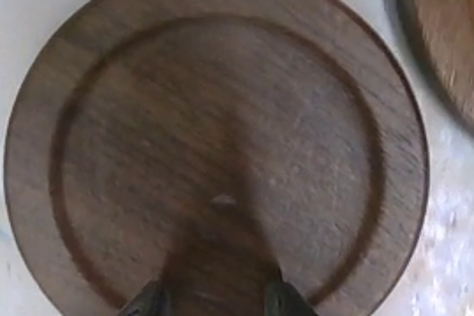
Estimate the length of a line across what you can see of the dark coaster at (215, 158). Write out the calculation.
True span ~ 9.0 cm
Edge pixels: (27, 77), (410, 258)
Span in the image = sqrt((410 - 27)**2 + (258 - 77)**2) = 424 px
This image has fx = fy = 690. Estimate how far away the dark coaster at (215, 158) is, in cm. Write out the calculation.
Distance = focal length * true span / span in the image = 690 * 9.0 / 424 = 14.6 cm
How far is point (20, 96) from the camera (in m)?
0.14
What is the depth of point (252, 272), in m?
0.15
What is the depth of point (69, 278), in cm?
15.4
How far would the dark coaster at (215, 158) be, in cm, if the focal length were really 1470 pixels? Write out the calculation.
Distance = focal length * true span / span in the image = 1470 * 9.0 / 424 = 31.2 cm
